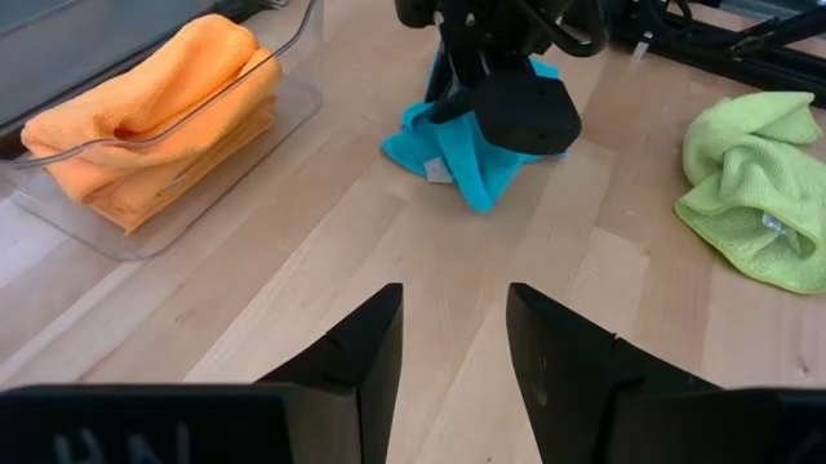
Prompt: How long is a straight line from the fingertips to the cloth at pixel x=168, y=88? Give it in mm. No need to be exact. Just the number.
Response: 266

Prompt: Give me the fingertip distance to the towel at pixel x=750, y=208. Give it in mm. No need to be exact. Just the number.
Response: 322

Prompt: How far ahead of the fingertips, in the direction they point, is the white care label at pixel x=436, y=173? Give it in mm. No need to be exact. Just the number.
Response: 249

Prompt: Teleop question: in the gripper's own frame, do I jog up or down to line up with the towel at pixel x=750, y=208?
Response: down

